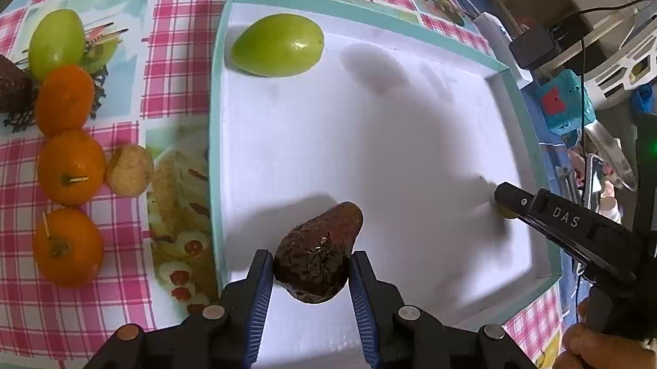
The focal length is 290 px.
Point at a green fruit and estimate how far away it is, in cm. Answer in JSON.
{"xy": [280, 45], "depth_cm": 13.8}
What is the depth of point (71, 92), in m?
0.096
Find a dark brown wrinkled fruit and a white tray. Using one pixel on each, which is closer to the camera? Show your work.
Dark brown wrinkled fruit: pixel (311, 261), depth ≈ 10.5 cm
White tray: pixel (405, 123), depth ≈ 19.2 cm
Comparison: 10.5 < 19.2
Answer: dark brown wrinkled fruit
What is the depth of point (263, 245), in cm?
13.6
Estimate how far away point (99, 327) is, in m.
0.098
